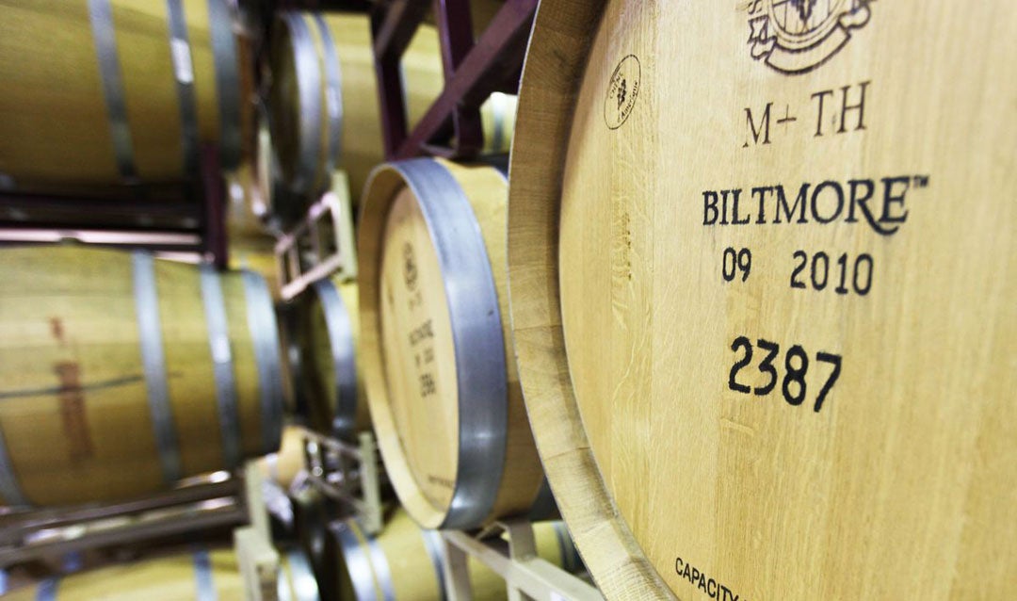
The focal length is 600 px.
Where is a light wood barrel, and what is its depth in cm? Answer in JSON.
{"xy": [443, 345], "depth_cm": 94.8}
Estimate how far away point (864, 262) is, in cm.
42.7
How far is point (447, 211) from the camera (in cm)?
89.0
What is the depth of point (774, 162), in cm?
46.9
